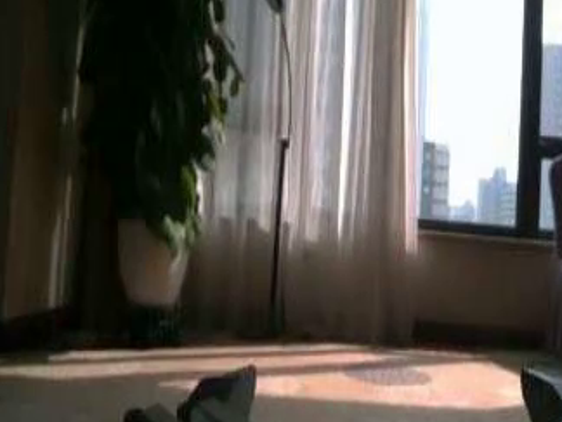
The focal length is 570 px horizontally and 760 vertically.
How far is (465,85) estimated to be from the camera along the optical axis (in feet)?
11.16

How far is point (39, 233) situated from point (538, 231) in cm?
274.2

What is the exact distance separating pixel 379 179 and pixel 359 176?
111mm

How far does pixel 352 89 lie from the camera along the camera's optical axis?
325.3cm

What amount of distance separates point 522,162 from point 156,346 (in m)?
2.29

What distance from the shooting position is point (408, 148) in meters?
3.17

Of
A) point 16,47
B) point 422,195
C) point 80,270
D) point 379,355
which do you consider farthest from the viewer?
point 422,195

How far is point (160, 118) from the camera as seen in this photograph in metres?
2.48

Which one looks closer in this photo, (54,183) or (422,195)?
(54,183)

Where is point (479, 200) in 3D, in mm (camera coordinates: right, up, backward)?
(1238, 50, -3392)

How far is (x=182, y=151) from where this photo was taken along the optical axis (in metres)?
2.56

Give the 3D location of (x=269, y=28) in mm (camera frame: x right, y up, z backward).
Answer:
(-58, 806, -3353)

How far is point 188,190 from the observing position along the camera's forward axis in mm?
2594

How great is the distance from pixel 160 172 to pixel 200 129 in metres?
0.24

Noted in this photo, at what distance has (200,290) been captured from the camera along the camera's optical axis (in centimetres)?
328.4

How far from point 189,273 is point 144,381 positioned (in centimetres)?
124.2

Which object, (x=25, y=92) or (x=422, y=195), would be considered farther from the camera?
(x=422, y=195)

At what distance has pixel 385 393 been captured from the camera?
2.03 metres

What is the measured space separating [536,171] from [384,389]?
6.204ft

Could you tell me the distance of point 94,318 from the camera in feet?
9.75

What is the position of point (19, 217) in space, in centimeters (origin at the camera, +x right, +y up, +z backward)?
(-105.2, -1.9, -247.3)

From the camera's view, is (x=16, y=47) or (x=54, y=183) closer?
(x=16, y=47)

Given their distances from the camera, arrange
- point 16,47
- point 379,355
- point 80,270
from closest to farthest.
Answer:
point 16,47, point 379,355, point 80,270
